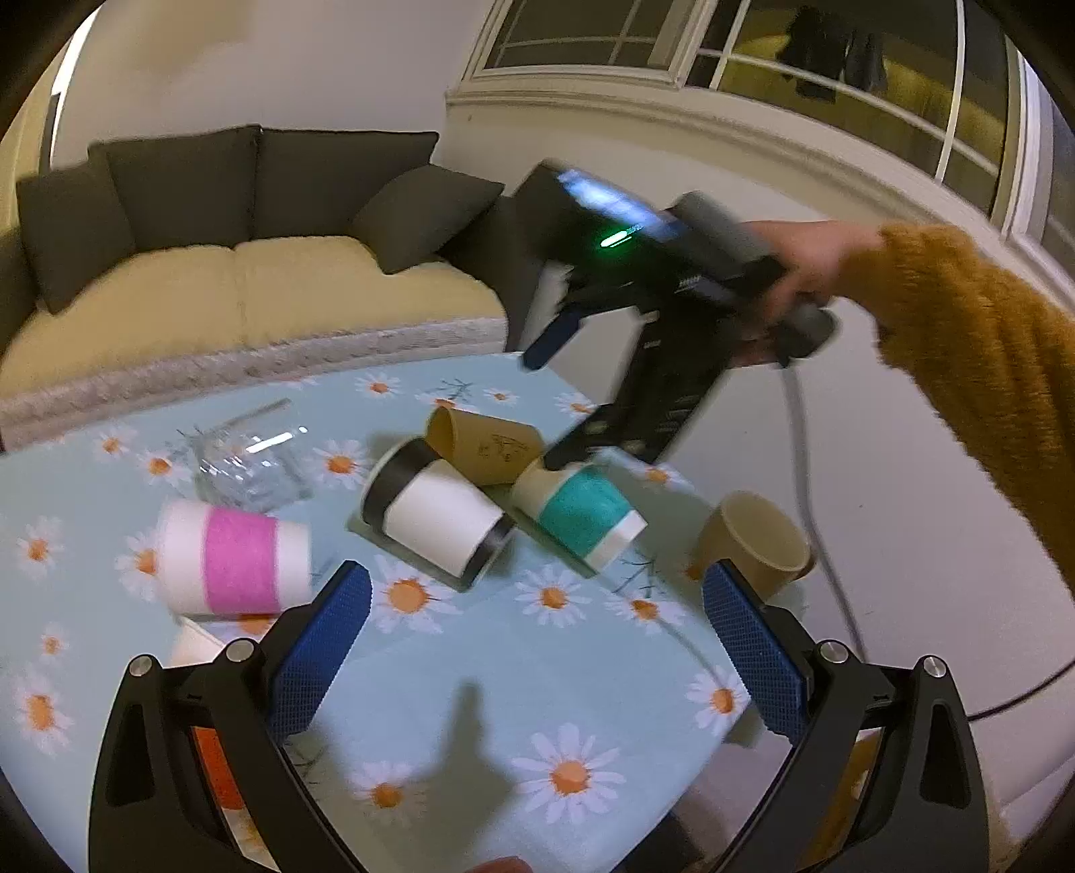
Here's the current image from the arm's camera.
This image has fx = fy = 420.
Query: If the image were wrongly displayed as its mirror image, which way would one look from the beige mug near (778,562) to find the teal-banded cup, right or left?
Result: right
Query: Suppose a light puff of air blows the teal-banded cup slightly toward the camera's right. Do the teal-banded cup and the beige mug end up further apart or closer together?
Result: closer together
